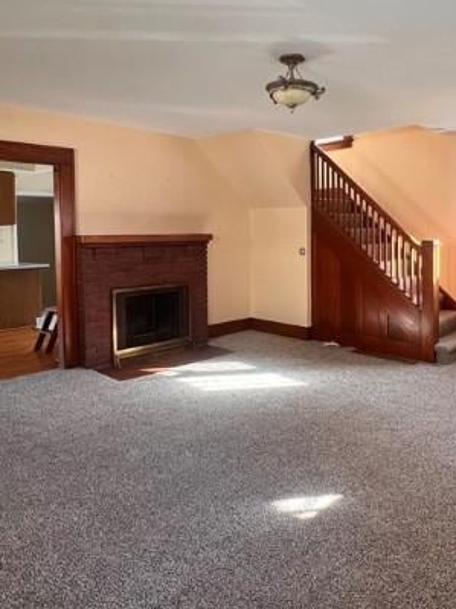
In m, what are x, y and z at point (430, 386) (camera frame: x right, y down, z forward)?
(1.88, 0.74, 4.54)

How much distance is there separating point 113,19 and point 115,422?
2825 millimetres

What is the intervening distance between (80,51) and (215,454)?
9.12 feet

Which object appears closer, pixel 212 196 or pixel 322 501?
pixel 322 501

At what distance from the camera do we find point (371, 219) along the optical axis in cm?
591

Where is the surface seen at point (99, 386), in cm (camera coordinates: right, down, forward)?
(-116, 73, 505)

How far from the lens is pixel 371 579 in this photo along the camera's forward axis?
2184 mm

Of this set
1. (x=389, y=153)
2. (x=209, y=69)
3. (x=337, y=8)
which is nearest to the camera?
(x=337, y=8)

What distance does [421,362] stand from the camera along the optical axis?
210 inches

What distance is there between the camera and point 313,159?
20.6 feet

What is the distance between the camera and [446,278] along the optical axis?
611 centimetres

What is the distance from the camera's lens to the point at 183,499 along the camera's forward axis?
115 inches

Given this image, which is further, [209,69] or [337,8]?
[209,69]

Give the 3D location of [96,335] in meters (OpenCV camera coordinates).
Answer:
(-1.37, 0.28, 5.76)

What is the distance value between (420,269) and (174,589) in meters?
4.14

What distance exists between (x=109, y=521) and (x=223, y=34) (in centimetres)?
272

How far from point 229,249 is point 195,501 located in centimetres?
469

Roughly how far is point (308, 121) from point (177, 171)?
1.92m

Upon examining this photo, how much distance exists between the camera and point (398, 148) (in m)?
6.38

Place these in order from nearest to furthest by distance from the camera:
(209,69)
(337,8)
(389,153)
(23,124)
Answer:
(337,8) < (209,69) < (23,124) < (389,153)

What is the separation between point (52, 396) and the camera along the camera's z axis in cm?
482

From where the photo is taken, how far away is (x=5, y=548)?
2620 millimetres

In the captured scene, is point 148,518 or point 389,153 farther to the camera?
point 389,153
